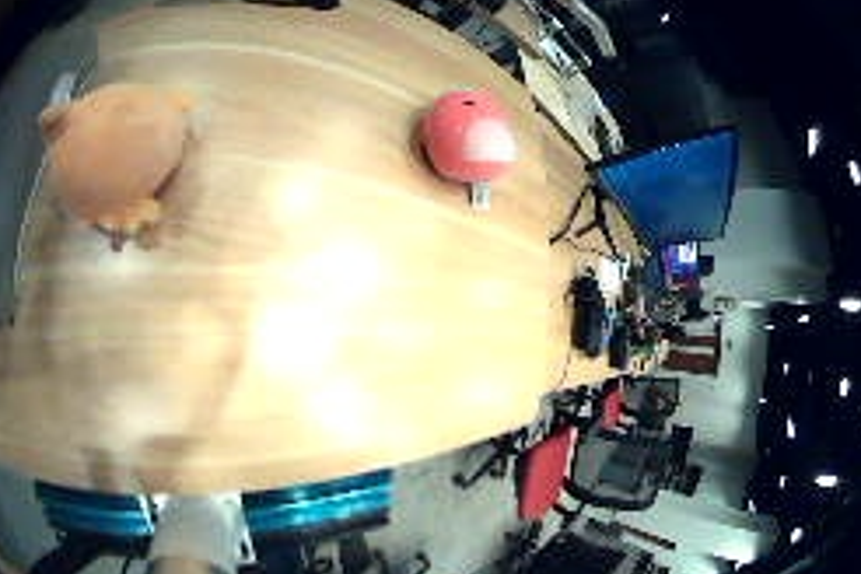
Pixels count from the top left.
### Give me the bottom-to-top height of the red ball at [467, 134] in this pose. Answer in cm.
9.0cm

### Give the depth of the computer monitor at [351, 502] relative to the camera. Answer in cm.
32.0cm

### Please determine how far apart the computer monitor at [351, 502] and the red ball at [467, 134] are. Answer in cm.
48.0cm

